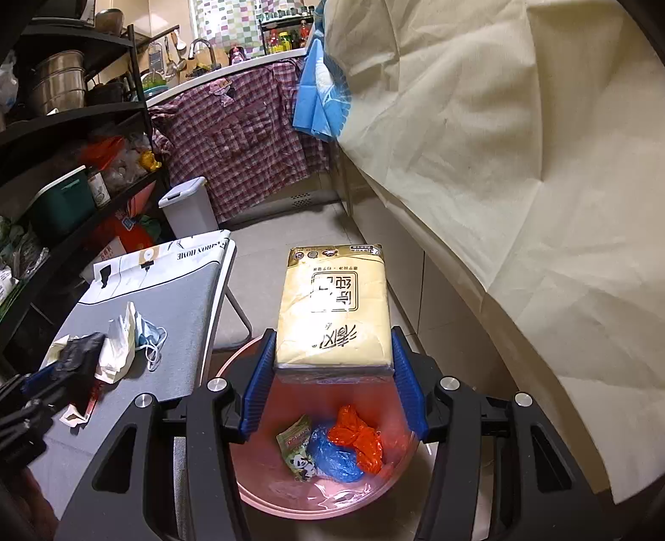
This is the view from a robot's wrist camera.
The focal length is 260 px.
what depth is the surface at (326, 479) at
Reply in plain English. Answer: In camera coordinates, the surface at (326, 479) has a depth of 366 mm.
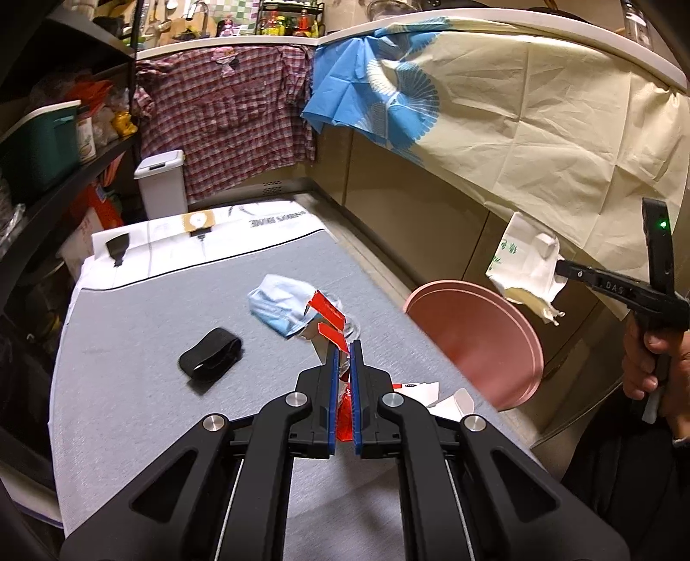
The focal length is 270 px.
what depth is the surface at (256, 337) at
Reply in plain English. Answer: In camera coordinates, the surface at (256, 337) has a depth of 275 mm.
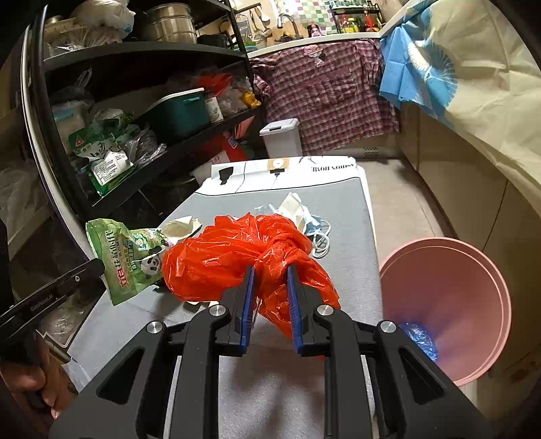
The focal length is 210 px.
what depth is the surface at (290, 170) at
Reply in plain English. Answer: In camera coordinates, the surface at (290, 170) has a depth of 523 mm.
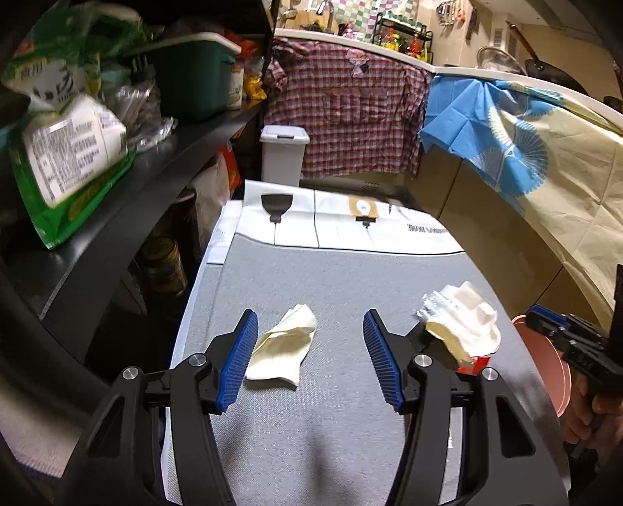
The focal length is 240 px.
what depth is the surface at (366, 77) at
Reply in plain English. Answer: In camera coordinates, the surface at (366, 77) has a depth of 876 mm.
